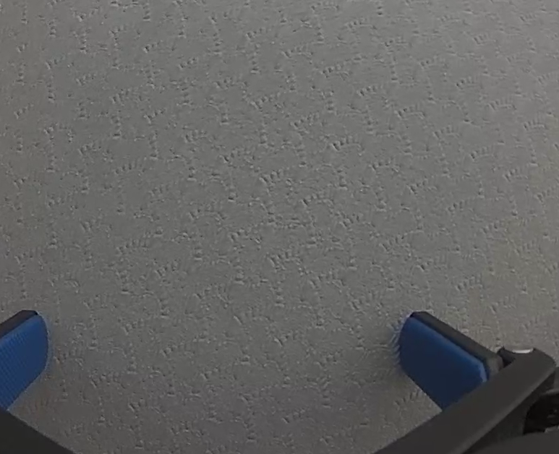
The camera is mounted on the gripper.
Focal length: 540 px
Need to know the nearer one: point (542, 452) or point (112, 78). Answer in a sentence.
Point (542, 452) is nearer the lens.
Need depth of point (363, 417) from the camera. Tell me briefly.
Estimated at 152 mm.
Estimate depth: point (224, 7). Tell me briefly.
166 mm.
